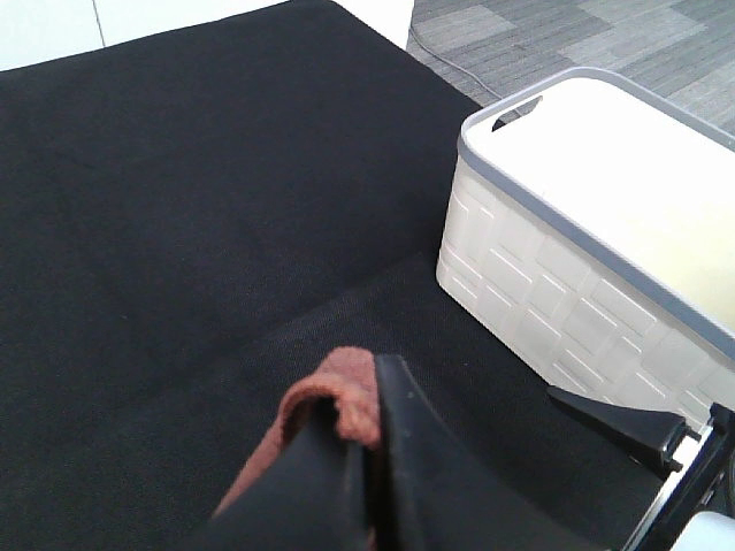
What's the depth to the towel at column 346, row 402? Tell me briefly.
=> The range from the camera to the towel at column 346, row 402 is 9.5 cm.
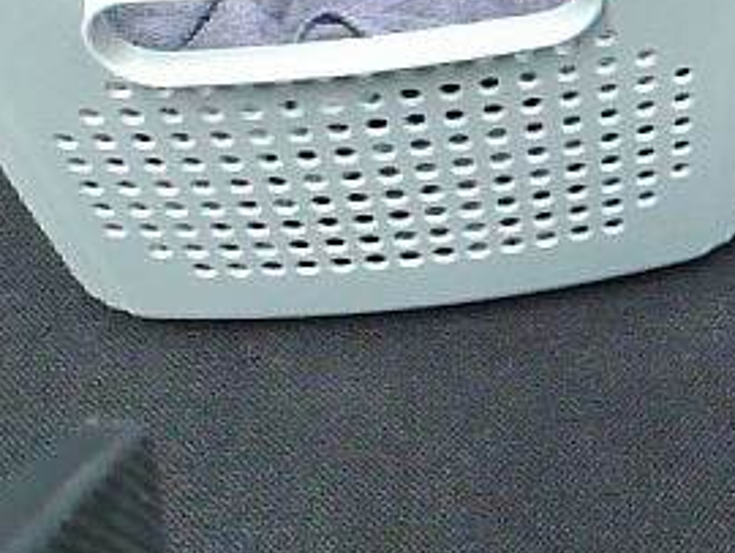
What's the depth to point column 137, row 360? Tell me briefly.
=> The range from the camera to point column 137, row 360 is 44.1 cm.
